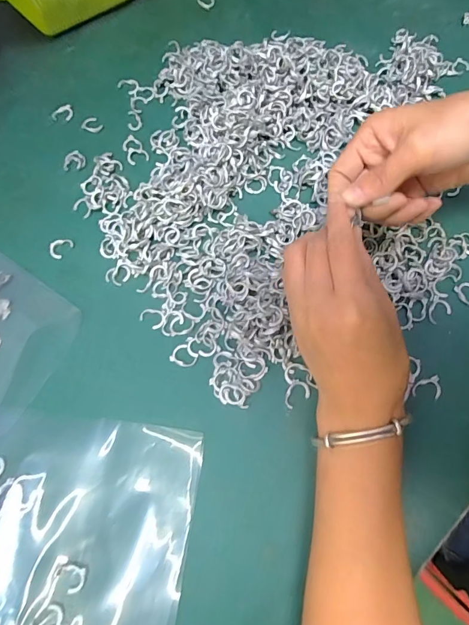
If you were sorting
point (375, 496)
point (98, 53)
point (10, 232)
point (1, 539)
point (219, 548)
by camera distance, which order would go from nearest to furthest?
point (375, 496) → point (219, 548) → point (1, 539) → point (10, 232) → point (98, 53)

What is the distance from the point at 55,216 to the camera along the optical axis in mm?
392

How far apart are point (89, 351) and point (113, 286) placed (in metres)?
0.057

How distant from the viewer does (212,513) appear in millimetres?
301

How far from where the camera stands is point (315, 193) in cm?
34.3

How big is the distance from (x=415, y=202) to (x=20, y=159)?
1.250 ft

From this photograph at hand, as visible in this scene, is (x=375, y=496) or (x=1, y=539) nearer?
(x=375, y=496)

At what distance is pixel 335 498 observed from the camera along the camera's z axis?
0.235 m

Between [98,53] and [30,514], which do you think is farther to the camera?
[98,53]

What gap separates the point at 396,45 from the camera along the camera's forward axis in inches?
14.71

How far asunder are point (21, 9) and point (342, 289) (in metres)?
0.454

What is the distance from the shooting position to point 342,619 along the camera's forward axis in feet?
0.719

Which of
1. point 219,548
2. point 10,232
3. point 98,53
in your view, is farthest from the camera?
point 98,53

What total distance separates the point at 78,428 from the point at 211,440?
4.13 inches

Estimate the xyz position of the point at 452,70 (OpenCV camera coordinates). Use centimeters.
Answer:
(22.5, -25.0, 35.4)

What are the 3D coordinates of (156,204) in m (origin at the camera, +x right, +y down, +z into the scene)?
(-0.064, -0.099, 0.357)

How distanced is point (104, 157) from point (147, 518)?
31.6 centimetres

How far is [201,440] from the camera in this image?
0.315 metres

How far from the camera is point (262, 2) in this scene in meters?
0.417

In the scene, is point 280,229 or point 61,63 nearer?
point 280,229

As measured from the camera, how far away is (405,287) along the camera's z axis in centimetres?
30.2

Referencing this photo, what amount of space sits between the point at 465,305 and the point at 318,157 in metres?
0.188

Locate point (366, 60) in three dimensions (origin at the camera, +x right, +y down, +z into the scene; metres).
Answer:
(0.141, -0.268, 0.377)
